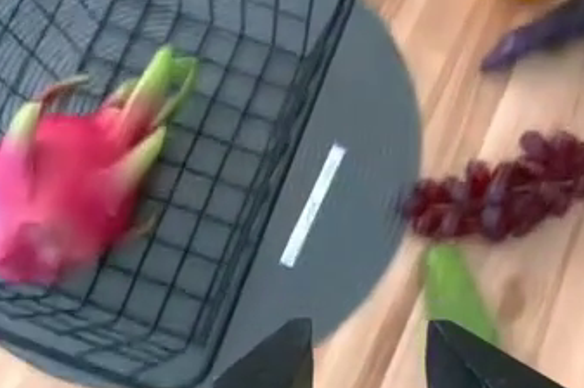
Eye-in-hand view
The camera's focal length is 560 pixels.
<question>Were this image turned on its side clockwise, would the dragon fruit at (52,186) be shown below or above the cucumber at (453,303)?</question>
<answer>above</answer>
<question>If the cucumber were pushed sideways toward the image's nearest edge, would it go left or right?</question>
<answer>right</answer>
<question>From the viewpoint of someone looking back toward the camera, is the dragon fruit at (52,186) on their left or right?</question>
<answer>right</answer>
